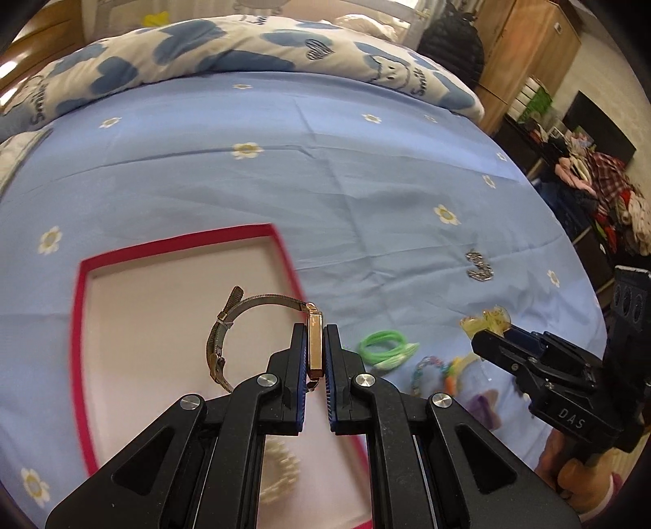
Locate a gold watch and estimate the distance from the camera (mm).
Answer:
[314,342], 109 mm

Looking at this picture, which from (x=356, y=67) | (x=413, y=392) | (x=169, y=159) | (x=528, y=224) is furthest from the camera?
(x=356, y=67)

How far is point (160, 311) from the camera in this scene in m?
0.192

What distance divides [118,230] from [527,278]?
24.06 inches

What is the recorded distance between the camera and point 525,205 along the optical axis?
1.675 ft

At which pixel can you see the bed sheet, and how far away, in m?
[325,170], 0.344 m

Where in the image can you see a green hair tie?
[384, 343]

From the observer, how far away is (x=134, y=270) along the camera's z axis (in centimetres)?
20.4

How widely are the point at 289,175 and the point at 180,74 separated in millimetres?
554

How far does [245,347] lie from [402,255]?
0.207 metres

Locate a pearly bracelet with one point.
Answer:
[280,471]

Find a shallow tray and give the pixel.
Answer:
[80,326]

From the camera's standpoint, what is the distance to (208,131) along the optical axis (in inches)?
13.71

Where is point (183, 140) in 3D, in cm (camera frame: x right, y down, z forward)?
(-20.8, -20.2, 32.5)

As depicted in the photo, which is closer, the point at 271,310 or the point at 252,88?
the point at 271,310

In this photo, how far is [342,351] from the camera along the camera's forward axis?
0.318 feet

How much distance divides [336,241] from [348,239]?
0.051ft

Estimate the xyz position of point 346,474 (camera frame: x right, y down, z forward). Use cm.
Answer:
(2.6, 16.3, 14.8)

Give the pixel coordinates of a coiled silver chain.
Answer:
[479,266]

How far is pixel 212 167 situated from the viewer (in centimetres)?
30.4

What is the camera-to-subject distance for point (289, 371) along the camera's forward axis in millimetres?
84

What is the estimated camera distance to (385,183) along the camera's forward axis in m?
0.362
